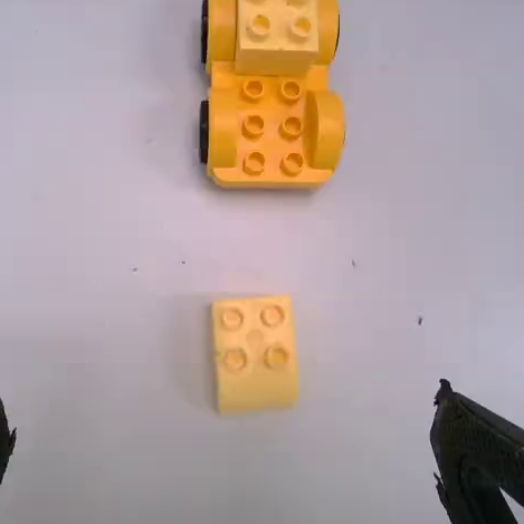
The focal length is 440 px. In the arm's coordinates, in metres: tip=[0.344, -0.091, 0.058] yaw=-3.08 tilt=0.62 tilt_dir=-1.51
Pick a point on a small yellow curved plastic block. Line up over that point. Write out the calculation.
Small yellow curved plastic block: at (255, 352)
Spot straight below the gripper: (221, 380)
Gap right in the image ≈ 0.014 m
Gap up in the image ≈ 0.010 m
Image right, in the arm's axes = (cos(yaw), sin(yaw)) = (cos(-3.08), sin(-3.08)) = (-0.998, -0.062)
Image up, in the arm's axes = (-sin(yaw), cos(yaw)) = (0.062, -0.998)
Move = gap right × image right + gap up × image up = 0.014 × (-0.998, -0.062) + 0.010 × (0.062, -0.998) = (-0.013, -0.011) m
Target = tip + move = (0.344, -0.091) + (-0.013, -0.011) = (0.331, -0.102) m
Length of the move = √((-0.013)² + (-0.011)²) = 0.017 m
Lined up before moving (within 0.02 m)? 0.017 < 0.02, so yes
